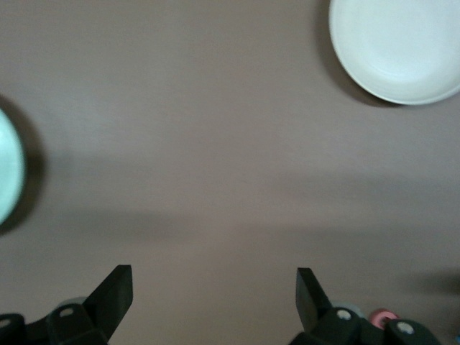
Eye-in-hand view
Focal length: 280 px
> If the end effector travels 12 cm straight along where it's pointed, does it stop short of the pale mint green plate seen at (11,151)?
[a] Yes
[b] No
a
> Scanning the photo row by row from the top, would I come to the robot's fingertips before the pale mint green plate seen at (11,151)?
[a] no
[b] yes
a
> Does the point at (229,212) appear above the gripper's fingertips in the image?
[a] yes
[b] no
a
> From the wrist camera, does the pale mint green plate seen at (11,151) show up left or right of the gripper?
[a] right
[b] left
b
